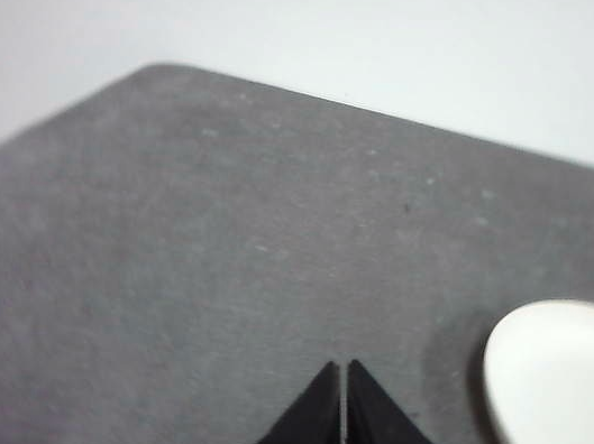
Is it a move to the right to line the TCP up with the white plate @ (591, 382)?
yep
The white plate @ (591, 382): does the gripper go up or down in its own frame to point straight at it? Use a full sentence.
To aim directly at the white plate @ (591, 382), the end effector must shift, in its own frame, down.
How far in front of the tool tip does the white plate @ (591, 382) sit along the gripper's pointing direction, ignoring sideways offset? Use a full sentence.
Along where the gripper points, the separation between its tips and the white plate @ (591, 382) is 17.5 cm.
